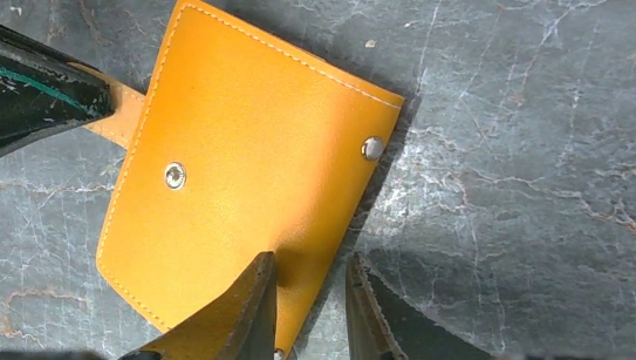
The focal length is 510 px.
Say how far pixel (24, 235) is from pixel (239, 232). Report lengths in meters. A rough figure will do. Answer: 0.14 m
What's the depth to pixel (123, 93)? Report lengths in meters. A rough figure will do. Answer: 0.19 m
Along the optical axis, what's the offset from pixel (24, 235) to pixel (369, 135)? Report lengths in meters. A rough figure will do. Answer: -0.10 m
